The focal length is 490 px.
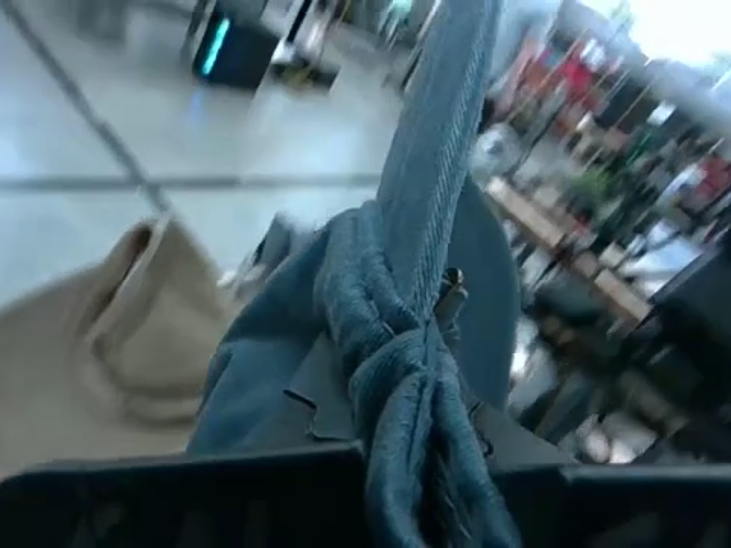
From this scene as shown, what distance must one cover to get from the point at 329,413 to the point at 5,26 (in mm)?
3404

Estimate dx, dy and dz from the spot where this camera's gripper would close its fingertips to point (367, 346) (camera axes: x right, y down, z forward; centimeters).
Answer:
(-0.4, -0.7, -2.0)

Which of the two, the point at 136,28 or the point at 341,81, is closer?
the point at 136,28

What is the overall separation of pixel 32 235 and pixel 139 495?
1937 millimetres

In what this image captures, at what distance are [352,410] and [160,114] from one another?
303.5 cm

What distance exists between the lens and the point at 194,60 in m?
3.436

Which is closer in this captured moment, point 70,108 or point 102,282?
point 102,282

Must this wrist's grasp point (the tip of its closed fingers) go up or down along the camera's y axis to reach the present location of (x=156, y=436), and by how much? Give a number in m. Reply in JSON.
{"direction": "down", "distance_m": 0.102}

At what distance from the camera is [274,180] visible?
2.878 m

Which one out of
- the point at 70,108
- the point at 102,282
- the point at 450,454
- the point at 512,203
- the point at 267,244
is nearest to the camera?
the point at 450,454

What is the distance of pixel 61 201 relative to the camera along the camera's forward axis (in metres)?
1.800

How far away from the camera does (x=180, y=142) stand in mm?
2621

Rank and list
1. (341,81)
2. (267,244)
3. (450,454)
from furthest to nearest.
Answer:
(341,81) → (267,244) → (450,454)

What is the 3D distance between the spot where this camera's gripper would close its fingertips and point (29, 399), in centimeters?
34.0

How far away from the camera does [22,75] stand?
228.3 cm

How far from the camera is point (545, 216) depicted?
1934 mm

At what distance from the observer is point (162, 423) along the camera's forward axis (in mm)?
367

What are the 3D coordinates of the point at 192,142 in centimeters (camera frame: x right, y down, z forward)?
(-95.7, -72.8, 267.9)

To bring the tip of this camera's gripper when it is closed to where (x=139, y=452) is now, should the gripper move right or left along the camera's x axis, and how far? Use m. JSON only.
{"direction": "left", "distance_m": 0.171}

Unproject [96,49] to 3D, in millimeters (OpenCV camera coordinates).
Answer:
(-1634, -1366, 2903)

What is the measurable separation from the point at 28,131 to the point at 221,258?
97.5cm

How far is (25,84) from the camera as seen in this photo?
7.364 ft

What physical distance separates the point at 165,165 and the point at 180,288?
2.214 meters

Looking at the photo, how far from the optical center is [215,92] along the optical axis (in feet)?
11.009

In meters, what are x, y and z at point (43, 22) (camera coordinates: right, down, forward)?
(-1.903, -1.489, 2.800)

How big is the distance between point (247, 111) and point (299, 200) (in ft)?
3.251
